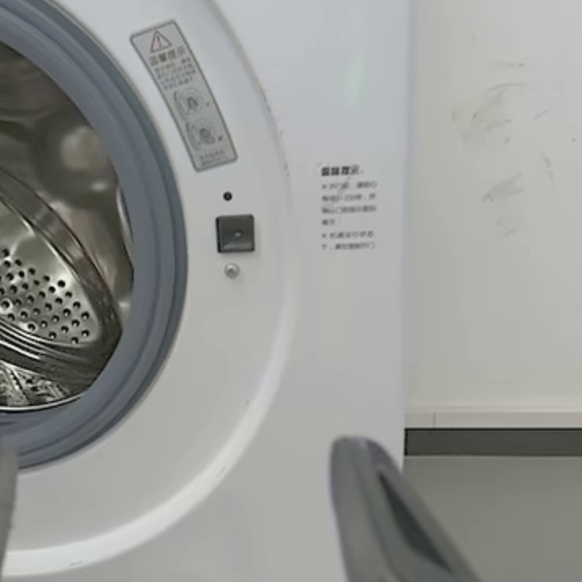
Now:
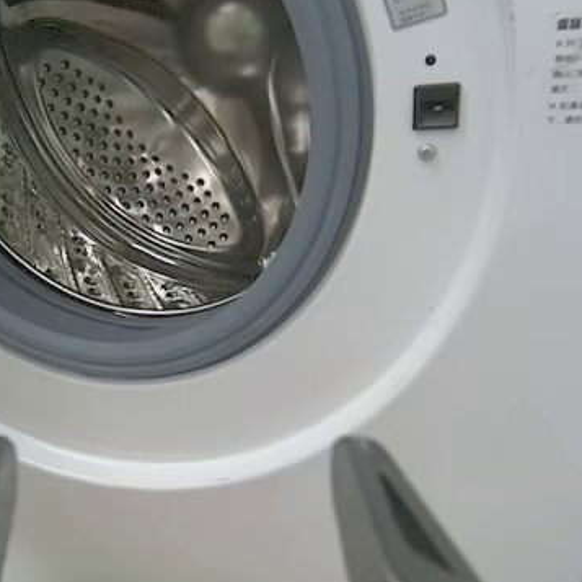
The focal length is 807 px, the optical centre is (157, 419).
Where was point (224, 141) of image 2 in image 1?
[80, 247]
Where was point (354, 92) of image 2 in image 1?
[168, 221]
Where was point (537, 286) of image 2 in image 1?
[329, 382]
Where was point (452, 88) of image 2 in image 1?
[247, 219]
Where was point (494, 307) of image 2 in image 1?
[297, 400]
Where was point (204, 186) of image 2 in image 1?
[65, 287]
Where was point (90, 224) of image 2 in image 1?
out of view
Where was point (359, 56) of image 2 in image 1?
[170, 192]
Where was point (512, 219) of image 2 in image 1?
[303, 327]
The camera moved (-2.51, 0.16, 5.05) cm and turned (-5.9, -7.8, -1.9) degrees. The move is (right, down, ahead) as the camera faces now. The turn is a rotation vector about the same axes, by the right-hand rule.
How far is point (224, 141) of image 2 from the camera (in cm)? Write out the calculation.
In image 1: (80, 247)
Lens distortion: small
Without the rotation = (80, 247) rotated by (5.9, 7.8, 1.9) degrees = (197, 158)
Shift in x = 197 − 224 = -27 px
Pixels from centre = 197 − 157 = 40 px
Depth = (focal length × move right − pixels from centre × move ahead) / shift = (807 × (-2.51) − 40 × 5.05) / (-27) = (-2025.57 − 202) / (-27) = -2227.57 / (-27) = 82.5 cm
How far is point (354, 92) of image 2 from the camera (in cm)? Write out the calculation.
In image 1: (168, 221)
Lens distortion: small
Without the rotation = (168, 221) rotated by (5.9, 7.8, 1.9) degrees = (289, 130)
Shift in x = 289 − 354 = -65 px
Pixels from centre = 289 − 157 = 132 px
Depth = (focal length × move right − pixels from centre × move ahead) / shift = (807 × (-2.51) − 132 × 5.05) / (-65) = (-2025.57 − 666.6) / (-65) = -2692.17 / (-65) = 41.4 cm
